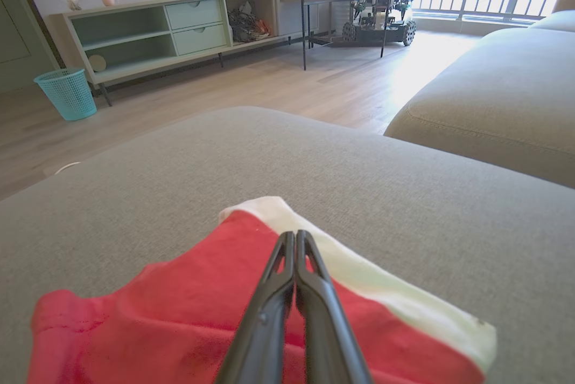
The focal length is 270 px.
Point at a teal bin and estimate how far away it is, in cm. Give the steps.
Position in the image: (66, 92)
Endpoints: (50, 100), (89, 87)
Size in pixels = √((89 − 50)² + (100 − 87)²) = 41 px
Physical size ≈ 22.5 cm
Distance from the camera = focal length × physical size ÷ size in pixels = 270 × 22.5 ÷ 41 = 148.2 cm
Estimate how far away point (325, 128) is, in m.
0.373
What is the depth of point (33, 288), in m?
0.193
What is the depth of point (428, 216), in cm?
21.3
